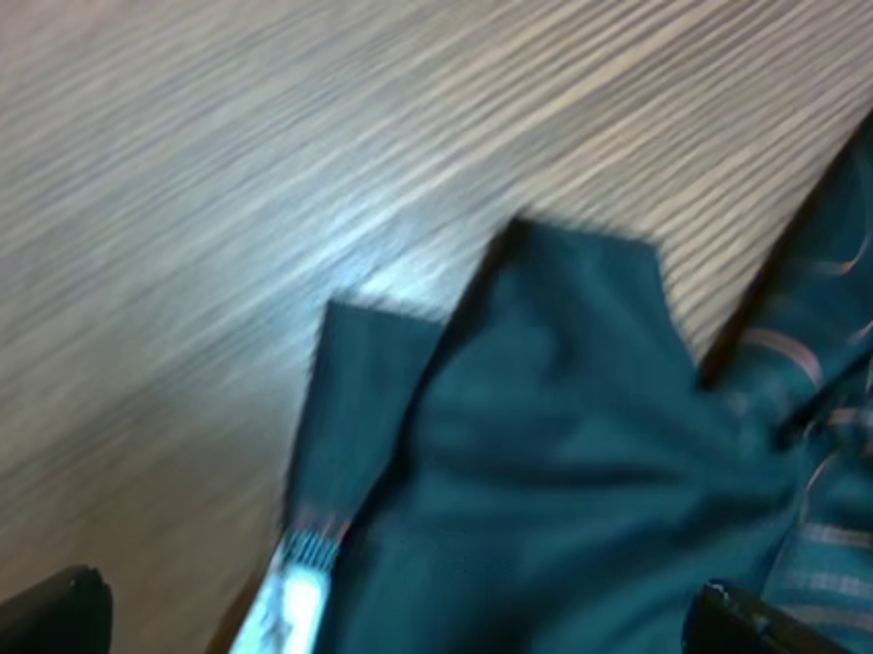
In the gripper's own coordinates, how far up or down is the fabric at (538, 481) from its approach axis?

Down by 1.1 inches.

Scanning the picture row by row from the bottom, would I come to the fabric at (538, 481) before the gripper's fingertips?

No.

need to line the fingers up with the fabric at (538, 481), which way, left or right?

Right.

